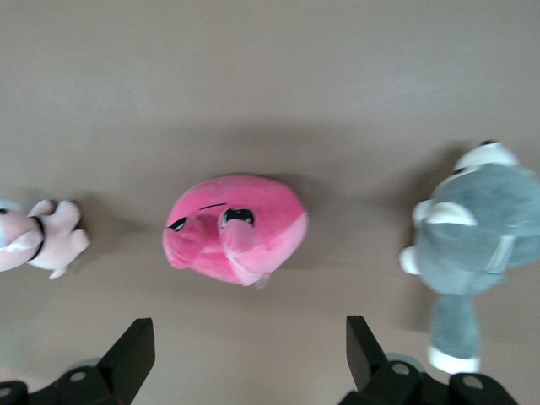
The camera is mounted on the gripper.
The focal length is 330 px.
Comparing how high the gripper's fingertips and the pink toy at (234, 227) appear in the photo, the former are lower.
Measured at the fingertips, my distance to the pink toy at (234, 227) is 16.8 cm.
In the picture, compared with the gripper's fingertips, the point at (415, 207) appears higher.
